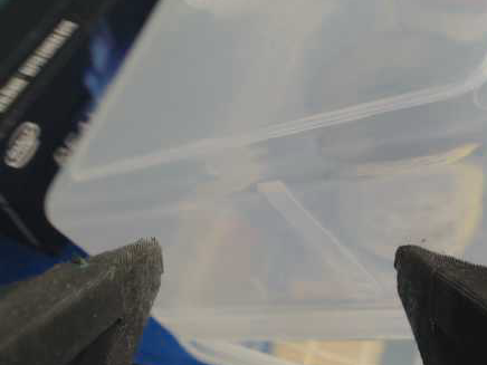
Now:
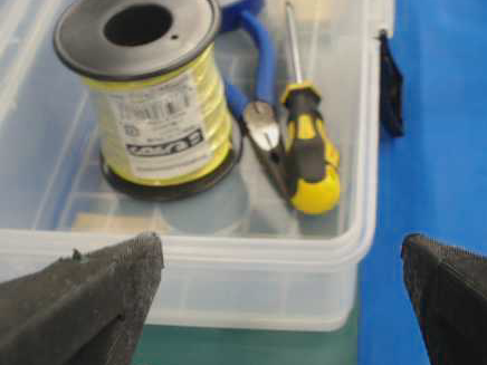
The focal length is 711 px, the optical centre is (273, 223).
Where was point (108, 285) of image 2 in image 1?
on the gripper
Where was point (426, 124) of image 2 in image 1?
out of view
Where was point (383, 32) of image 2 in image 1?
out of view
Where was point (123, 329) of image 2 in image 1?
on the gripper
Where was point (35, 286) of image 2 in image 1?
on the gripper
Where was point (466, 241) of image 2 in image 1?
out of view
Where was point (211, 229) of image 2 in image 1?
hidden
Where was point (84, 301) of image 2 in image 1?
on the gripper
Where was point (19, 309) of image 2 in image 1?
on the gripper
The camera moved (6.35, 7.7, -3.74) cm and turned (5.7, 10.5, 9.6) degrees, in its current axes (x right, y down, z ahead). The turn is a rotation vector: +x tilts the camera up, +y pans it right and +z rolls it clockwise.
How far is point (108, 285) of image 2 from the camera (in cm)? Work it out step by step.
Match in image 1: it moves with the camera, so can't triangulate
Depth by eye ≈ 13.1 cm
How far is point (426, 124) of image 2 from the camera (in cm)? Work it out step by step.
Match in image 1: out of view, so can't triangulate
Depth by eye ≈ 42.7 cm
